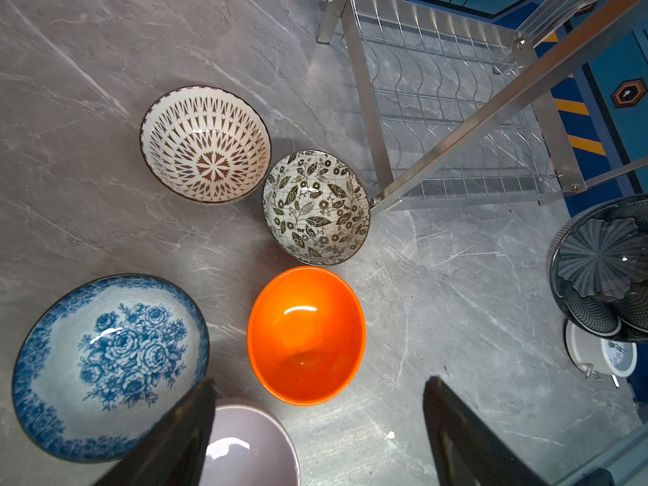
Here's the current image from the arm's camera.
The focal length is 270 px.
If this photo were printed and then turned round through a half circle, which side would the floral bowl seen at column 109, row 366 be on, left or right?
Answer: right
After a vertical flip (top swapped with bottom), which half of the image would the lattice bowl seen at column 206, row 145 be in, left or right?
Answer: left
